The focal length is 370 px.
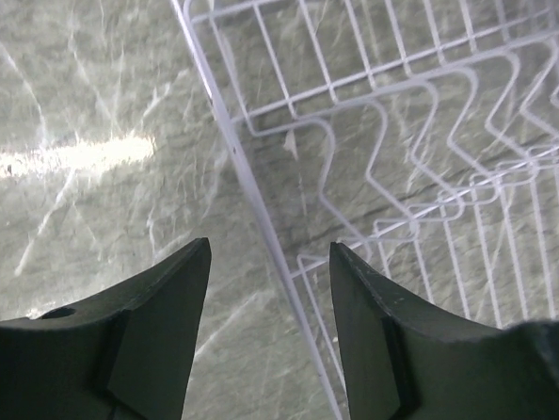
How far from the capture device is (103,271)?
24.5cm

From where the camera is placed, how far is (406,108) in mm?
286

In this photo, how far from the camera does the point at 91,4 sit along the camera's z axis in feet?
0.724

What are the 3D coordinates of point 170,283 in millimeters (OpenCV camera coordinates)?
(-30, 20, 102)

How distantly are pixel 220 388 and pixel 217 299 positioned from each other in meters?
0.071

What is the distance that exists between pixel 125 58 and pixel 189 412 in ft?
0.829

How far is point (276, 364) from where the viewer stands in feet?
0.948

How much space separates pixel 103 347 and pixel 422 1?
0.313m

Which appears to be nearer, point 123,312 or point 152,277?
point 123,312

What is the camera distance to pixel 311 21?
25.7cm

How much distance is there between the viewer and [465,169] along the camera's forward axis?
0.309 meters

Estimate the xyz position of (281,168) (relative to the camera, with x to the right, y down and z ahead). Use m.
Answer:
(0.002, -0.030, 0.267)

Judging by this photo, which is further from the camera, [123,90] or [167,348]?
[123,90]

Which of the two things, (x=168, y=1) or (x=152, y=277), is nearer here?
(x=152, y=277)

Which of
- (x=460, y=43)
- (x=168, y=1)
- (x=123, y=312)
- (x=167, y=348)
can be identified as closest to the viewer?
(x=123, y=312)

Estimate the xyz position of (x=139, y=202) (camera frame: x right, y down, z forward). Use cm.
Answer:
(-9.3, -0.5, 24.5)

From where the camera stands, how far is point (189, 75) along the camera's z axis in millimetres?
241

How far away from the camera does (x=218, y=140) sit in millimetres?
252

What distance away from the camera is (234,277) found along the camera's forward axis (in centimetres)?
27.0

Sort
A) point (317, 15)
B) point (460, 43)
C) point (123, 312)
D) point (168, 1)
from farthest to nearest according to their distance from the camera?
1. point (460, 43)
2. point (317, 15)
3. point (168, 1)
4. point (123, 312)

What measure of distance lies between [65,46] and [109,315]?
21.3 cm

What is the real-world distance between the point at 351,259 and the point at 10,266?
222 mm

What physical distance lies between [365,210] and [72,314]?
0.242 m
